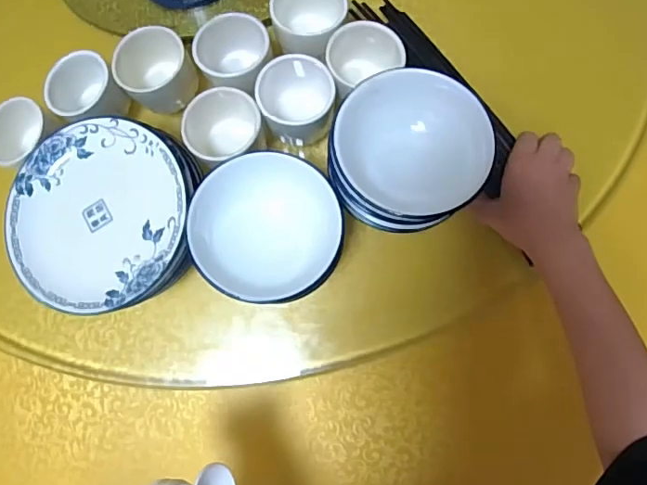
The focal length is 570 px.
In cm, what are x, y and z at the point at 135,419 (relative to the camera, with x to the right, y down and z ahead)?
(-18.1, 16.6, 50.9)

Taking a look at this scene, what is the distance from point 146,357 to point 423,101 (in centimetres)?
33.4

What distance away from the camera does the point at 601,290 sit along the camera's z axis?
37.5cm

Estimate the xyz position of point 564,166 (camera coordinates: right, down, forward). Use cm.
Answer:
(20.4, -7.3, 45.7)

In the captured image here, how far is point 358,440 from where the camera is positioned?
0.506 meters

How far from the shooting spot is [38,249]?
43.3 centimetres

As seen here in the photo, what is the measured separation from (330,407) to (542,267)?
23.5 cm

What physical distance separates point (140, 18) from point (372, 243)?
0.329 metres

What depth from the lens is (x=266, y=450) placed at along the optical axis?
1.646ft

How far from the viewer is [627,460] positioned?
0.322m

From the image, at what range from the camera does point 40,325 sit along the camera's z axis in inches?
20.40

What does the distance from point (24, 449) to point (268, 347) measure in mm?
286

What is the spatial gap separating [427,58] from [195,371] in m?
0.362

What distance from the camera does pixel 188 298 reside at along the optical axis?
51.2 cm

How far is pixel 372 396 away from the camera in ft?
1.681

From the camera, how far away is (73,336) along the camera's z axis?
51.7 cm

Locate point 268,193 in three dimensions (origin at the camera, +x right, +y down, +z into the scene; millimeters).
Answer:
(-40, -37, 424)
